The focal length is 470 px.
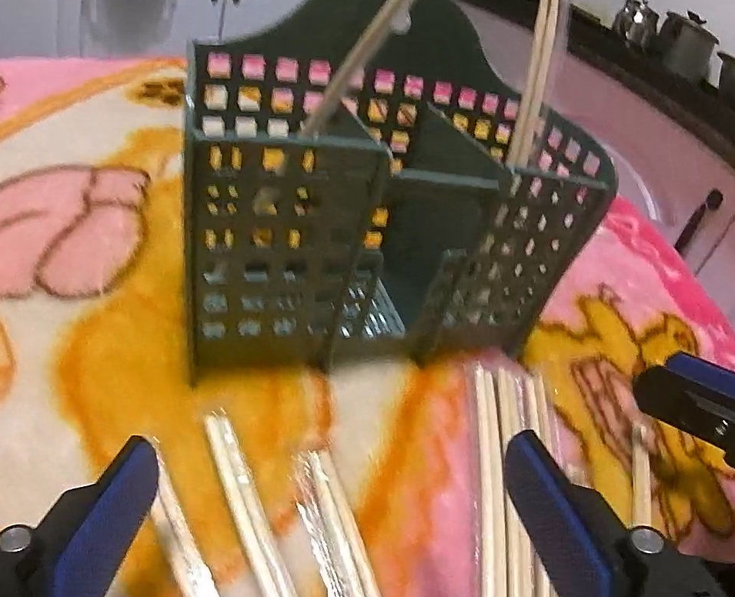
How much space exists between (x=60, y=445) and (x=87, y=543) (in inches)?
3.97

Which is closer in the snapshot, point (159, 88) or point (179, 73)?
point (159, 88)

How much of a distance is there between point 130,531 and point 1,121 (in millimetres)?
416

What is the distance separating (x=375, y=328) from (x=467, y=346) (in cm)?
4.9

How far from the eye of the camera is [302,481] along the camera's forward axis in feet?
0.553

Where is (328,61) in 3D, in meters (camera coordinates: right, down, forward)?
(-0.015, -0.103, 0.187)

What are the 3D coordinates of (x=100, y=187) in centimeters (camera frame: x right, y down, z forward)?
(-17.3, -7.5, 27.0)

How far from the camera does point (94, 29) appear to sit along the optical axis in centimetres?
101.4

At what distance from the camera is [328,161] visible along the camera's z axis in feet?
0.470

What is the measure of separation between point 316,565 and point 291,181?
13.0 cm

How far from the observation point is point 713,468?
23.1 cm

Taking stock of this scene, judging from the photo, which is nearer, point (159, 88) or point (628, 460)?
point (628, 460)

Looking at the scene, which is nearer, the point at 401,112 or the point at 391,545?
the point at 391,545

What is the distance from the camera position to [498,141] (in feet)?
0.791

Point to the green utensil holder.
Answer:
(387, 215)

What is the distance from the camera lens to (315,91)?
0.194 metres

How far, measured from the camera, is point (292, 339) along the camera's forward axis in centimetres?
19.6

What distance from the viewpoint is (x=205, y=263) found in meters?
0.156
